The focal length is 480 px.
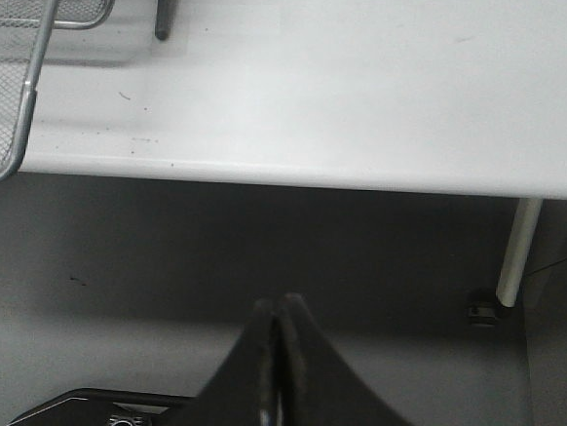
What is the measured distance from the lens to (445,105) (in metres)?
0.37

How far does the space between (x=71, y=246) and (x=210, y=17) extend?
34.01 inches

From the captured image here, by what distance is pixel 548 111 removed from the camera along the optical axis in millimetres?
366

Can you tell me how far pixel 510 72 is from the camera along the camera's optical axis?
37.6cm

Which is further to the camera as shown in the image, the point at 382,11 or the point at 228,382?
the point at 382,11

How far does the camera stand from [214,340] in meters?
1.03

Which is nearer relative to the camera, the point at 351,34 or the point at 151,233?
the point at 351,34

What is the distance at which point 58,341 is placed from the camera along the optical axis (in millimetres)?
1047

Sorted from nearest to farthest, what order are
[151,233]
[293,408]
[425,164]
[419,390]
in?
[293,408]
[425,164]
[419,390]
[151,233]

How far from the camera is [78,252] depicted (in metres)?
1.10

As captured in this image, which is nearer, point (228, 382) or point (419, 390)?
point (228, 382)

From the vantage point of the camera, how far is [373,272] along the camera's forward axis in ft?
3.45

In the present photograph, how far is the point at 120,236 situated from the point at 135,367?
29.4cm

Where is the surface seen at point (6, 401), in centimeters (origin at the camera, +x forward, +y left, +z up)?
(101.0, 58.1, -39.4)

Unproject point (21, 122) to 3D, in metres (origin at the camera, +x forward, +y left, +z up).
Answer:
(0.243, 0.133, 0.046)

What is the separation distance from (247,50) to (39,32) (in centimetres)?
17.2

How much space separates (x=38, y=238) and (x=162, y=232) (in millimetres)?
292

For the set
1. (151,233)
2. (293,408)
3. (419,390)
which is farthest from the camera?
(151,233)

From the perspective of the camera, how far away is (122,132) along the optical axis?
0.37m

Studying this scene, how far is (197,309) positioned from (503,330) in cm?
64.2

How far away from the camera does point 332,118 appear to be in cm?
36.8

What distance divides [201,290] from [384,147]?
78.3 centimetres

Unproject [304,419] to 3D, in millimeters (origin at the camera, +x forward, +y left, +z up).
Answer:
(66, -3, -28)
